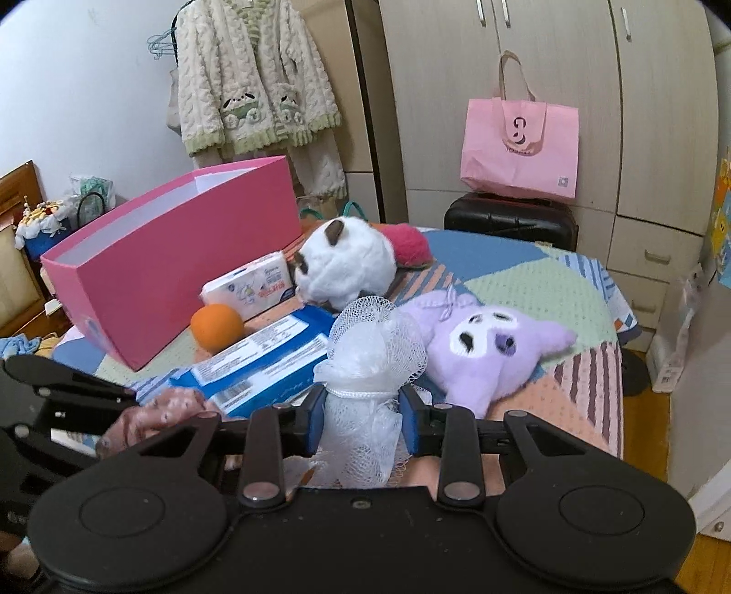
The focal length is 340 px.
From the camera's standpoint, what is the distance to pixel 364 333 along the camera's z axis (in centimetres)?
14.1

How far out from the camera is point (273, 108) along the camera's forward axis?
0.931 metres

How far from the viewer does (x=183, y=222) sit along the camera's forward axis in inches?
10.72

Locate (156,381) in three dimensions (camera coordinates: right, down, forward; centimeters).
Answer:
(-16.5, 5.3, 23.8)

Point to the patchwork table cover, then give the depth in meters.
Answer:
[538,293], 0.267 meters

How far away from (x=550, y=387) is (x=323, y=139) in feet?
4.050

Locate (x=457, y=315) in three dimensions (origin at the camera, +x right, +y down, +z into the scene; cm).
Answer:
(5.8, 0.0, 19.7)

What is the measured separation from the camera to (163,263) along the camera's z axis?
10.34 inches

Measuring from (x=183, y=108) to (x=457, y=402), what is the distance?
41.99 inches

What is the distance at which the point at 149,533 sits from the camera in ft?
0.124

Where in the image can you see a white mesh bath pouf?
(374, 346)

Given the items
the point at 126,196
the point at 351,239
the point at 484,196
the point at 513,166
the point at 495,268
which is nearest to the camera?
the point at 351,239

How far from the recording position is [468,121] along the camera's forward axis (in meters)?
0.786

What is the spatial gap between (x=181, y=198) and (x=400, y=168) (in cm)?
92.7

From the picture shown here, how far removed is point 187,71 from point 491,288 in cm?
103.3

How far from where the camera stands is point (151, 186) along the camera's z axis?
125.4 centimetres

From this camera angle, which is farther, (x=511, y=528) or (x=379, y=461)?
(x=379, y=461)

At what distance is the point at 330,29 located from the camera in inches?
36.18

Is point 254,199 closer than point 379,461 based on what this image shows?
No
